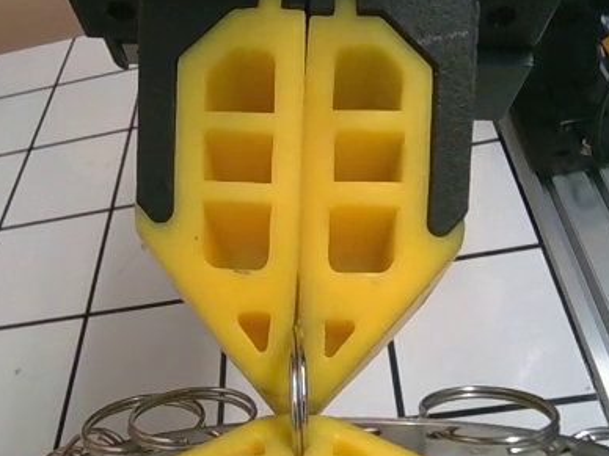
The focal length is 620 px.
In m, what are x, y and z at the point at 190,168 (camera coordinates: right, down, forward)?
(-0.017, -0.009, 0.095)

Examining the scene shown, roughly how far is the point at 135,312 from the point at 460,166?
0.35 meters

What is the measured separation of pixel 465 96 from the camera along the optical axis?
9.6cm

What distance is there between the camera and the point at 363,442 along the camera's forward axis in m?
0.08

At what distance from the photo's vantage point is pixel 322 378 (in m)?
0.09

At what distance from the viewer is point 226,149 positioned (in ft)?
0.32

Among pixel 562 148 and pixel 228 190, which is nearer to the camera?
pixel 228 190

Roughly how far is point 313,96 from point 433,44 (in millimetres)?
20

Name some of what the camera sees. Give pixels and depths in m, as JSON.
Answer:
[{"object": "flat grey plate", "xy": [471, 445], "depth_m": 0.289}]

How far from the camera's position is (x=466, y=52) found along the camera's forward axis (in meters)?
0.10

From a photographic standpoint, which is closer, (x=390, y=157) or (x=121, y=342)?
(x=390, y=157)

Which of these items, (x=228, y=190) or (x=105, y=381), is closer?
(x=228, y=190)

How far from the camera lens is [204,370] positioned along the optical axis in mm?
371

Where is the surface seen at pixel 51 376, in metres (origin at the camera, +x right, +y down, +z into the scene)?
(-0.162, 0.095, 0.390)

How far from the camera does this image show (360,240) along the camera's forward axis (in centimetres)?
10.3

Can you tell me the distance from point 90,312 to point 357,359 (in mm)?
362

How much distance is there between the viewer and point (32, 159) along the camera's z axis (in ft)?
1.82

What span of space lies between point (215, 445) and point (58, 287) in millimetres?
396
